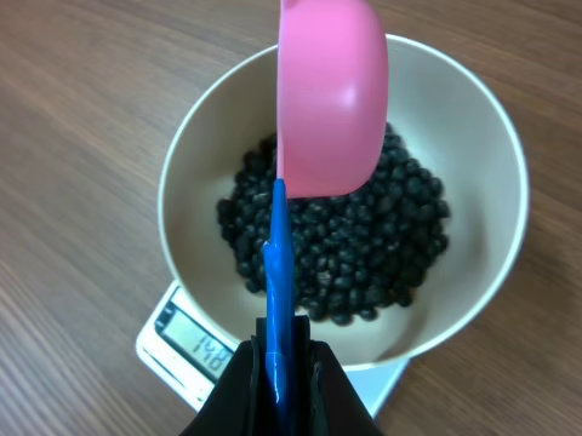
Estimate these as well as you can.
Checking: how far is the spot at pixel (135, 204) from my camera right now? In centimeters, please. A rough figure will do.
Looks like 32 cm.
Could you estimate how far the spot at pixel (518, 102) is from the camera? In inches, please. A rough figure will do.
I'd estimate 11 in.
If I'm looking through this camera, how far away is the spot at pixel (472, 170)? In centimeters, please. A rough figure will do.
Around 20 cm.
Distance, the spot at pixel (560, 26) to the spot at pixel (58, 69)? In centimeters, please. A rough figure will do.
Approximately 44 cm.
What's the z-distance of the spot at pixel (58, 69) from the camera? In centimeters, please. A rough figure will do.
That's 39 cm.
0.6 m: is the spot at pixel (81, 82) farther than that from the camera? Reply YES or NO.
NO
